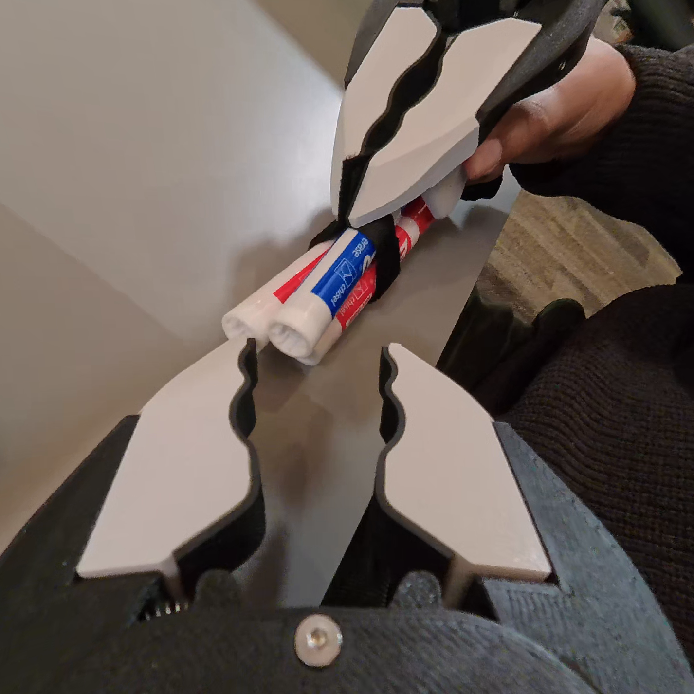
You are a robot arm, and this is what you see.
**Which of these is closer to the viewer: the spot at <162, 430> or the spot at <252, 254>? Reply in plain English.**
Weighing the spot at <162, 430> against the spot at <252, 254> for camera distance, the nearer is the spot at <162, 430>.

**Is it more than 60 cm from the camera to the spot at <668, 189>? Answer yes or no.**
no

**Please tell me whether the spot at <465, 487> or the spot at <468, 260> is farther from the camera. Reply in plain English.**
As for the spot at <465, 487> and the spot at <468, 260>, the farther away is the spot at <468, 260>.

**Could you estimate how far the spot at <617, 372> is from the camera? Roughly is fine. Reply in plain English.**
The image puts the spot at <617, 372> at a depth of 25 cm.

**How far away does the spot at <595, 385> sit from the point where this was shot? Roughly is fine. Reply in plain English.**
The distance between the lens and the spot at <595, 385> is 24 cm.

**Measure the straight-line distance from the spot at <595, 385> to the spot at <162, 430>. Roughly is fine. Reply in plain English.**
The distance separating the spot at <595, 385> and the spot at <162, 430> is roughly 24 cm.

